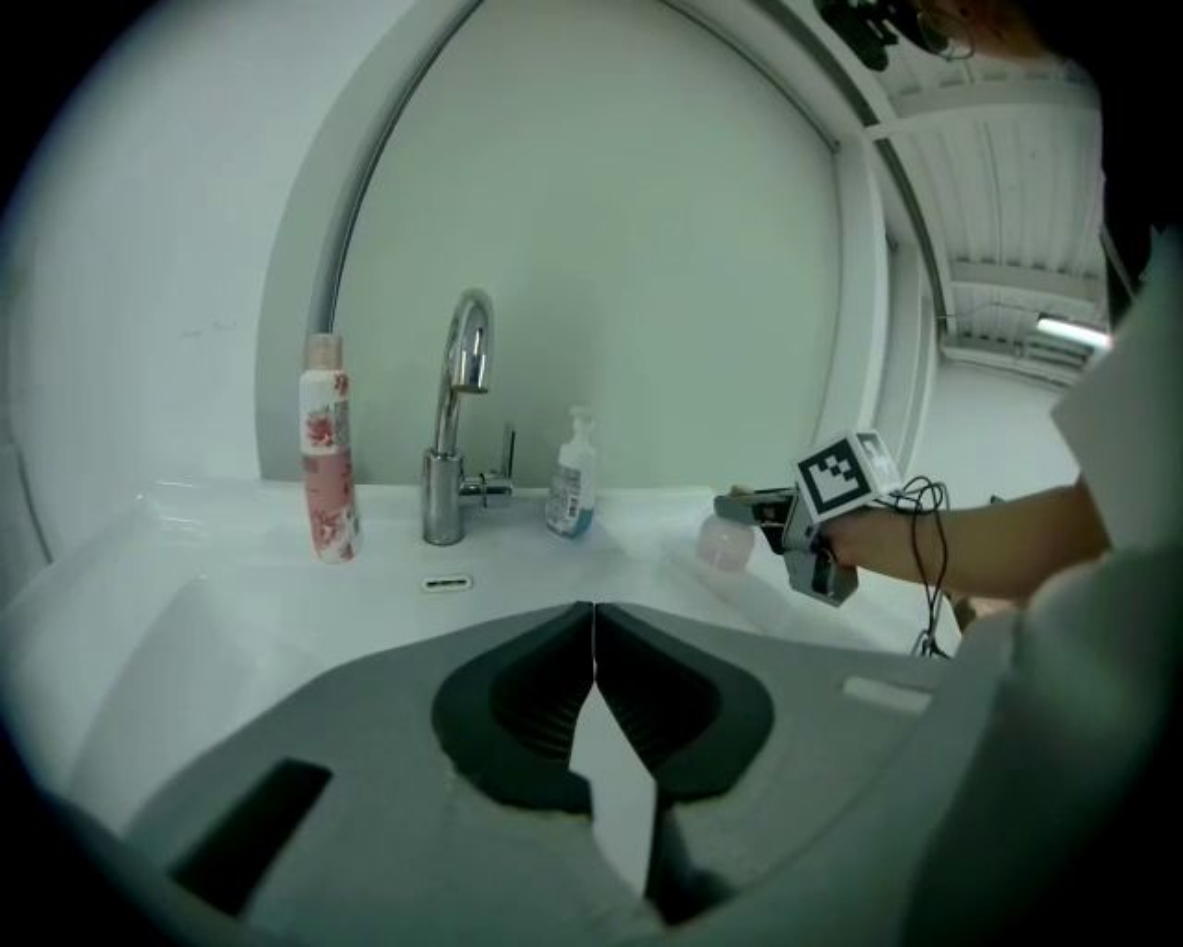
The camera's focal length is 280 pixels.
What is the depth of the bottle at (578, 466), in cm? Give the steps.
Real size ≈ 15.5 cm
Edges: (563, 534), (591, 415)
Size in pixels = √((591 − 563)² + (534 − 415)²) = 122 px
Distance = focal length × real size ÷ size in pixels = 280 × 15.5 ÷ 122 = 35.6 cm
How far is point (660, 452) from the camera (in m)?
0.682
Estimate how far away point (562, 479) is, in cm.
34.4
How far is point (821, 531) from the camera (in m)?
0.218
